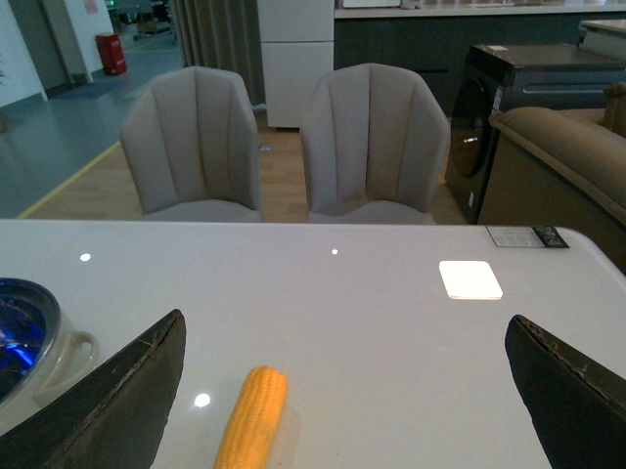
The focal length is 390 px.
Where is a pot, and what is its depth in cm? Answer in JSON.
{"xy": [44, 357], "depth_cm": 35.4}
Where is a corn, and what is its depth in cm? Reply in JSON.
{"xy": [255, 417], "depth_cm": 38.5}
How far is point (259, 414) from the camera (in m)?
0.389
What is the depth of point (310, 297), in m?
0.624
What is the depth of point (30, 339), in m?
0.449
